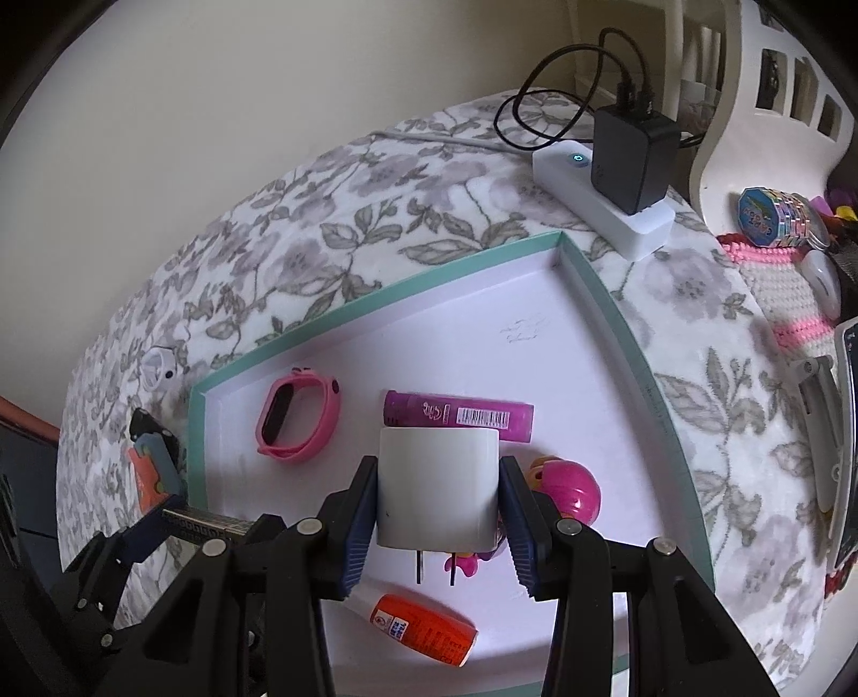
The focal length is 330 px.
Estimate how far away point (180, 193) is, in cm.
33.0
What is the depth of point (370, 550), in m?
0.166
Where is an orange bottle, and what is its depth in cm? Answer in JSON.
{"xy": [423, 630], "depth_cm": 12.5}
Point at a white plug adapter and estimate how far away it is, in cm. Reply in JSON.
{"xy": [437, 488], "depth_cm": 10.2}
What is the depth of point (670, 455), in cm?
12.6
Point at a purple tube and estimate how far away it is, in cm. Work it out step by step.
Location: (458, 416)
Edges: (383, 405), (532, 424)
Size in pixels = √((532 − 383)² + (424 − 405)²) = 150 px
Physical size ≈ 8.3 cm
Depth = focal length × physical size ÷ size in pixels = 330 × 8.3 ÷ 150 = 18.3 cm
